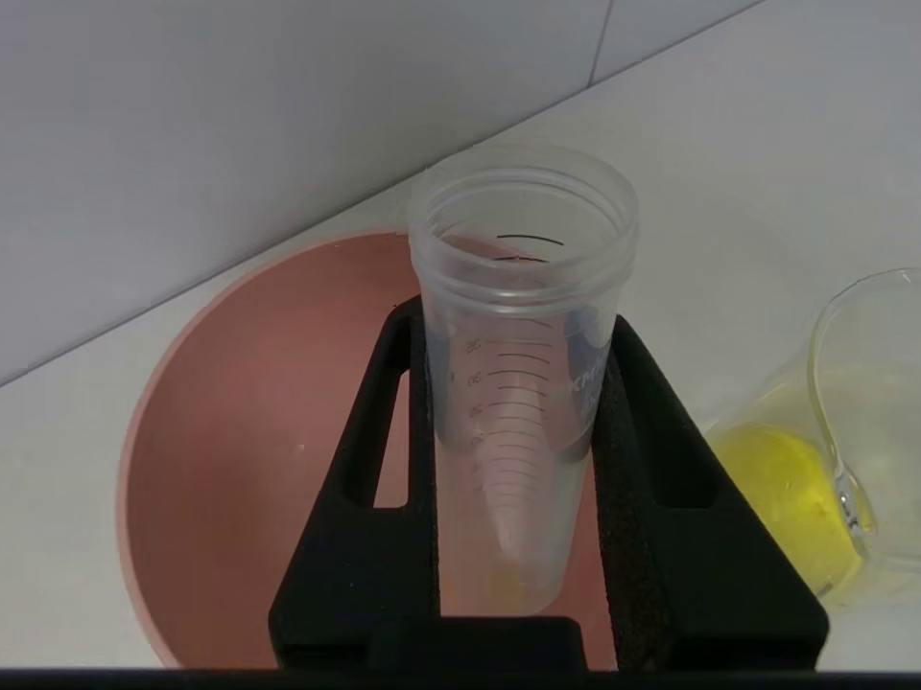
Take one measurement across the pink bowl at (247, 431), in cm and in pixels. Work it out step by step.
Physical size ≈ 12.4 cm
Edge pixels: (160, 656), (316, 246)
Size in pixels = sqrt((316 - 160)^2 + (656 - 246)^2) = 439 px
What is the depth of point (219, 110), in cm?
22.4
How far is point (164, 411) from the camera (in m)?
0.18
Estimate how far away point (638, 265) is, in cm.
30.4
